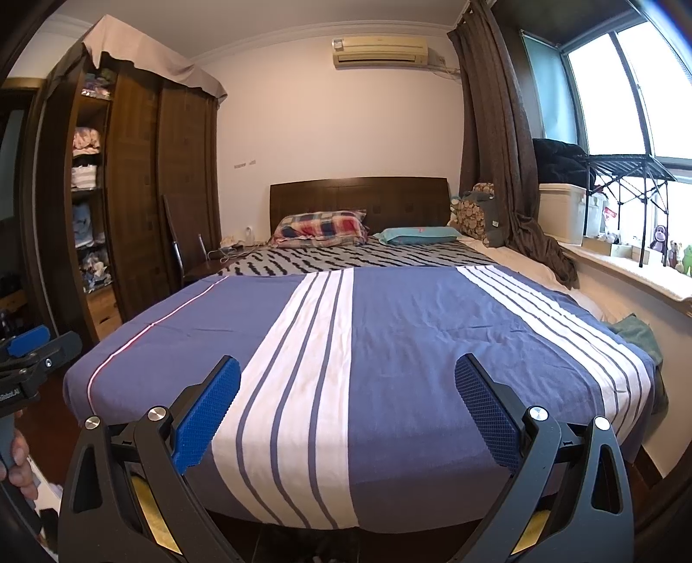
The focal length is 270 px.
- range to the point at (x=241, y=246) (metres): 2.175
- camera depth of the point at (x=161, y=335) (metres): 0.587
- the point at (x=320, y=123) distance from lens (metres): 1.955
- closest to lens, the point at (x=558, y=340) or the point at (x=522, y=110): point at (x=558, y=340)
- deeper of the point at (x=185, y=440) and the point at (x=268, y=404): point at (x=268, y=404)
